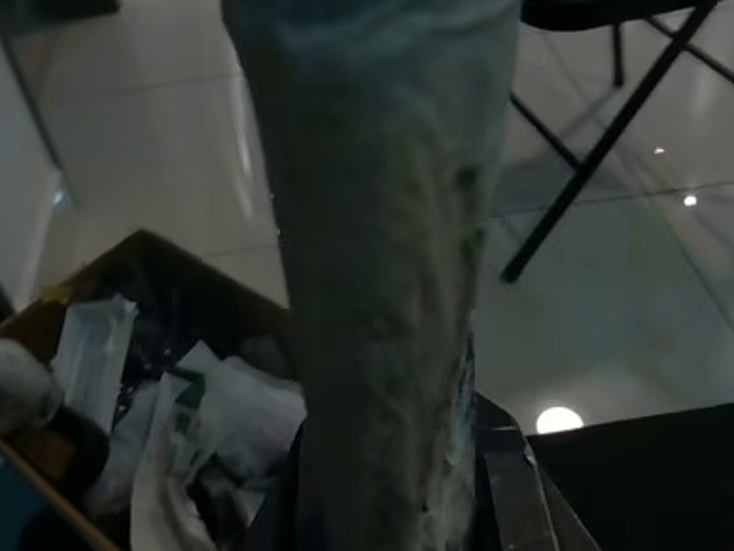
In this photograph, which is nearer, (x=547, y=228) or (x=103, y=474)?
(x=103, y=474)

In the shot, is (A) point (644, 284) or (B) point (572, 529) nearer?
(B) point (572, 529)

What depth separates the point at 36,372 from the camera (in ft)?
2.217

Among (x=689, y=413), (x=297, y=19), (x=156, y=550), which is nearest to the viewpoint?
(x=297, y=19)

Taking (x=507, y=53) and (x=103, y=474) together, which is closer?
(x=507, y=53)

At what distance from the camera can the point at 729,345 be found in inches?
34.10

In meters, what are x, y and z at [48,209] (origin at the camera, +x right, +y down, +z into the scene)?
(-0.425, -0.086, 1.004)

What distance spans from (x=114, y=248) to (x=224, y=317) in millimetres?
150

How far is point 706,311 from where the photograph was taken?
35.52 inches

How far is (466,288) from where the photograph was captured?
0.061 metres

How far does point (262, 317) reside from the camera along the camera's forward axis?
0.739 metres

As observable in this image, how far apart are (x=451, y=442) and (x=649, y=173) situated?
110.4 cm

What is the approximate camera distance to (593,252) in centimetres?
98.0

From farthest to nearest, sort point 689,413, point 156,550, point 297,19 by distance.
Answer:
1. point 689,413
2. point 156,550
3. point 297,19

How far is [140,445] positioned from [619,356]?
53.5 cm

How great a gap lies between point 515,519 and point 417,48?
43 millimetres

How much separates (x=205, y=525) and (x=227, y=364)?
143 mm

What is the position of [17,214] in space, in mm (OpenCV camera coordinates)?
(-426, -72, 917)

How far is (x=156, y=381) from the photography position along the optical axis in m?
0.704

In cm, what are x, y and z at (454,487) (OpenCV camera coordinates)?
(0.7, 1.8, 6.1)

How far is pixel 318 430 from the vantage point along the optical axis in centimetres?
5.8

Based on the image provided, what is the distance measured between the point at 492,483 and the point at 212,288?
2.353 ft

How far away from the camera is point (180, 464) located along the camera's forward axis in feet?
2.076
